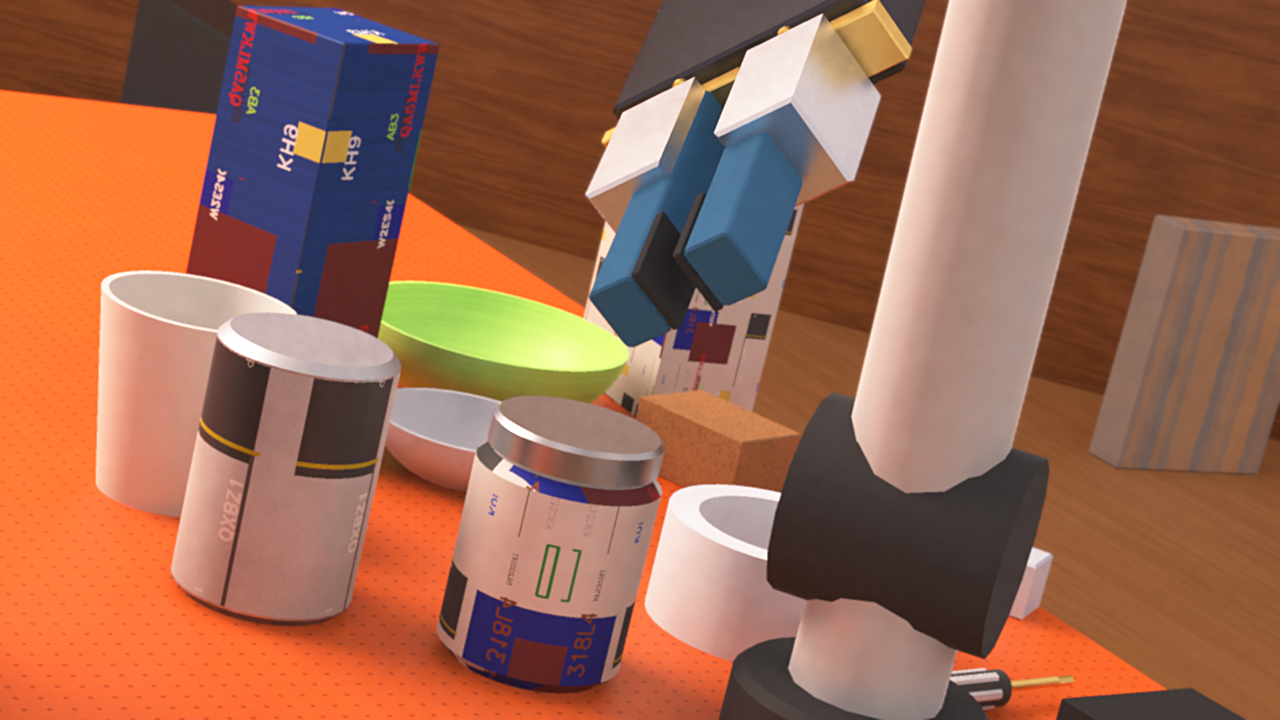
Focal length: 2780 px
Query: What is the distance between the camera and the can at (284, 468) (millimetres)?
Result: 1082
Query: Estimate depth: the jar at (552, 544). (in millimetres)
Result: 1078
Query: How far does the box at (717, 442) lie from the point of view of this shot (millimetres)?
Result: 1392
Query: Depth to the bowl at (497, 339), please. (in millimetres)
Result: 1524
